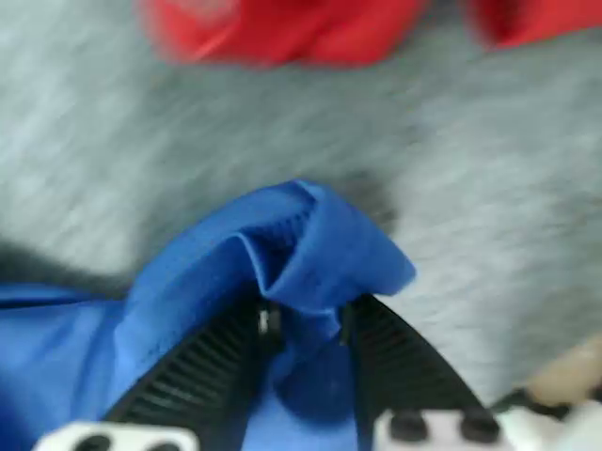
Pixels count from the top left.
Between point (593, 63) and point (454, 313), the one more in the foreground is point (593, 63).
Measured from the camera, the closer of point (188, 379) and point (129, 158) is point (188, 379).
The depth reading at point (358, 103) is 11.4 cm.
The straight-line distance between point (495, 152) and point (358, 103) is 4.3 cm.
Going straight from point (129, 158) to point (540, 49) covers 11.3 cm.
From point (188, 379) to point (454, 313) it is 9.4 cm.
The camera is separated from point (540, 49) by 11.1 cm.
